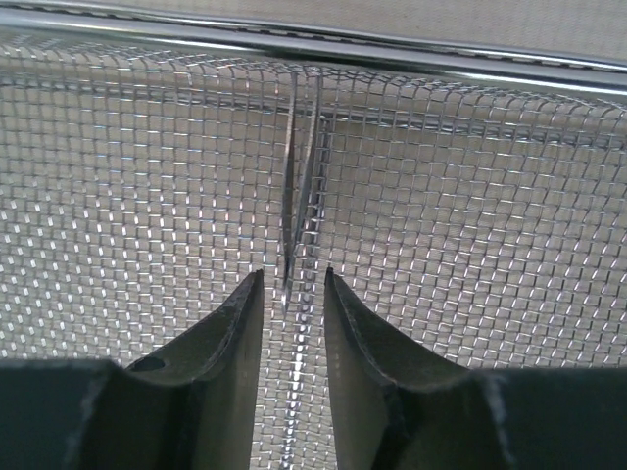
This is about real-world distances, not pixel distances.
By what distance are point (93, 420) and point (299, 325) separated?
147mm

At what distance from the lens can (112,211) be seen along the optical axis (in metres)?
0.164

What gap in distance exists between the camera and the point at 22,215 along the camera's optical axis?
0.167m

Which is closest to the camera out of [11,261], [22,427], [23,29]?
[22,427]

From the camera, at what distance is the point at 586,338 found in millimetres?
169

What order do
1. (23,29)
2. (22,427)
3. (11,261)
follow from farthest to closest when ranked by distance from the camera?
(11,261), (23,29), (22,427)

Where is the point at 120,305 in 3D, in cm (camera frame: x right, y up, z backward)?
(-8.3, -3.1, -17.8)

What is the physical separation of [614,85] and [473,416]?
0.461ft

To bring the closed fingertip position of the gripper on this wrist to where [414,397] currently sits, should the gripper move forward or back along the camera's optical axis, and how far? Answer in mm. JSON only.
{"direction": "back", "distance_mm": 108}

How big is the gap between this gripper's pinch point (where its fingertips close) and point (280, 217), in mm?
26

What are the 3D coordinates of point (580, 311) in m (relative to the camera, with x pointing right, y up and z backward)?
(0.103, -0.030, -0.166)

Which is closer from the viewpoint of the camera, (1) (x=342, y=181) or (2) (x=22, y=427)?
(2) (x=22, y=427)

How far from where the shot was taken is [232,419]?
7.3 cm

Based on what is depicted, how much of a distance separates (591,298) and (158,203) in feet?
0.558

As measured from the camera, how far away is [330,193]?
0.156m

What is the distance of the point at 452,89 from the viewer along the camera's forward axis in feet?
0.455

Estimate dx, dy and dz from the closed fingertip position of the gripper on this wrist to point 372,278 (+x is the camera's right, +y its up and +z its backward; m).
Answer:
(0.030, 0.000, -0.017)

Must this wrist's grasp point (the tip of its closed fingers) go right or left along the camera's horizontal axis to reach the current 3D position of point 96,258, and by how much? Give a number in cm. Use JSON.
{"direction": "left", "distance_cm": 8.3}

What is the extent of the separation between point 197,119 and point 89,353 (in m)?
0.119

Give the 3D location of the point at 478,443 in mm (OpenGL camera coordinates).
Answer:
(13, -17, -34)

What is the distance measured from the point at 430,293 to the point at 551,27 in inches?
3.86

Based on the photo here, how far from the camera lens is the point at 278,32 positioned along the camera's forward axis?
0.136 m

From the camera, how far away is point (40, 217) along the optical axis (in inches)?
6.56

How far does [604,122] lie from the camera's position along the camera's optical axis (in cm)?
14.1

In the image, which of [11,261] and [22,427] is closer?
[22,427]

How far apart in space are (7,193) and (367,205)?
0.144 meters

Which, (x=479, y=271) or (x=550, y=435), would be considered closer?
(x=550, y=435)
